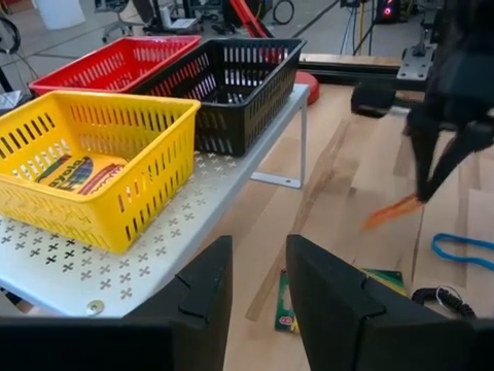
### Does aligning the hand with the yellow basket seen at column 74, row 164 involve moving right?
No.

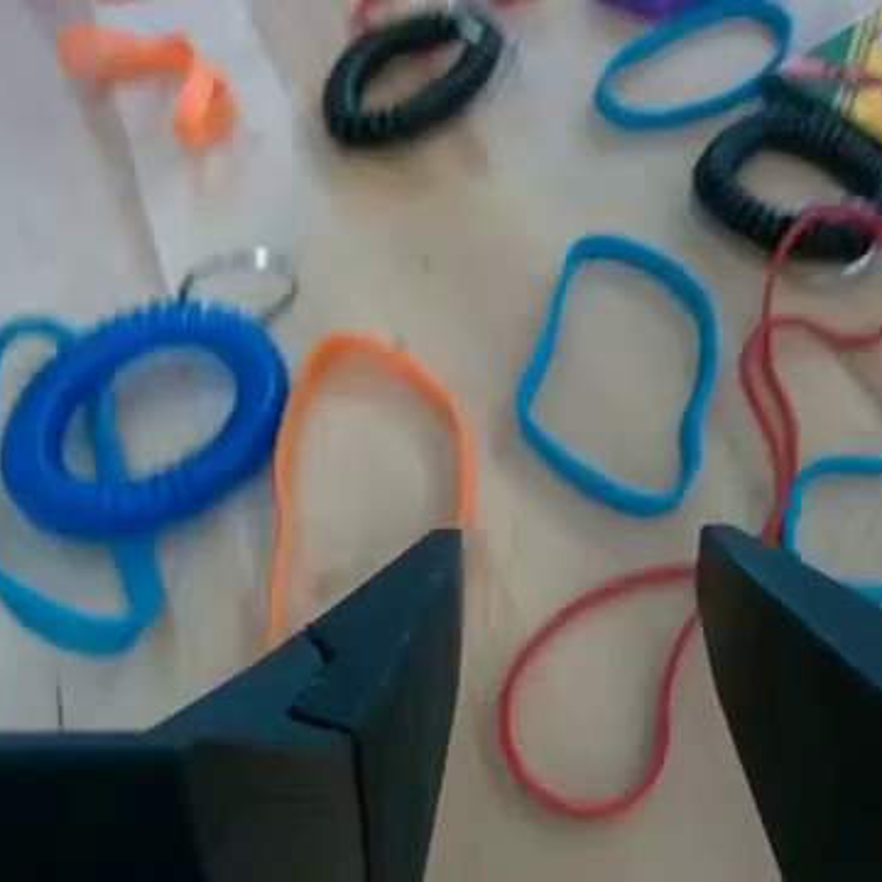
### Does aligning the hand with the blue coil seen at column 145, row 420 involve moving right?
No.

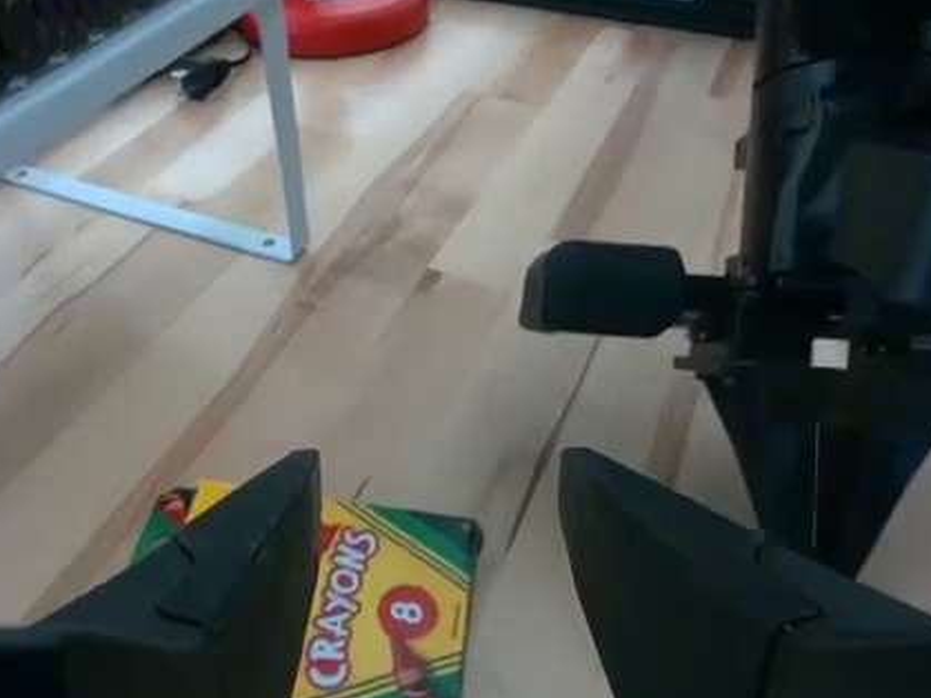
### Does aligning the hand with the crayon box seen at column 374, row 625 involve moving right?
No.

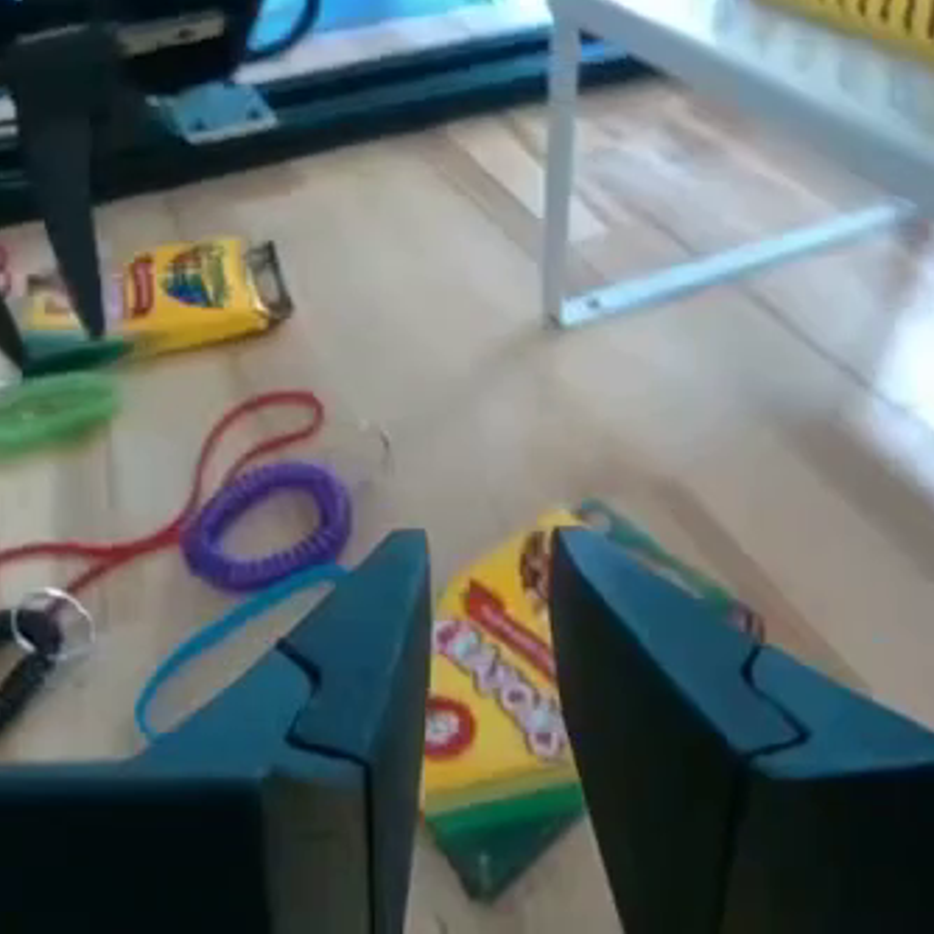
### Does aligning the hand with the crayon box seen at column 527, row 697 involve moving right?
Yes.

